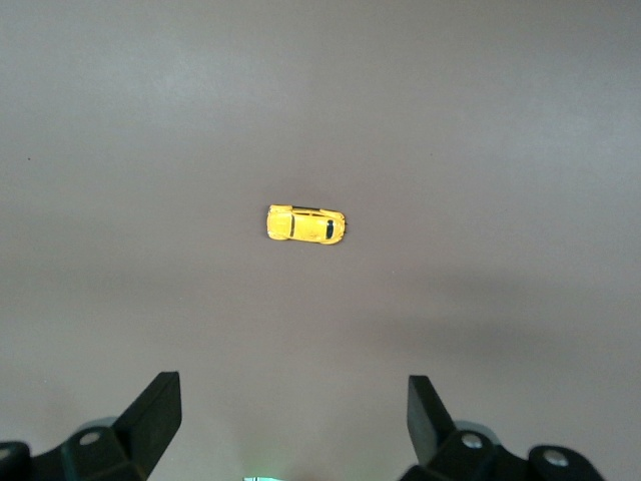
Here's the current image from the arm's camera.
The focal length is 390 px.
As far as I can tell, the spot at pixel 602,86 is 49.2cm from the camera.
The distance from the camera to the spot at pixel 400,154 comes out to 52.1cm.
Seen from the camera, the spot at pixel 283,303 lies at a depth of 57.2cm.
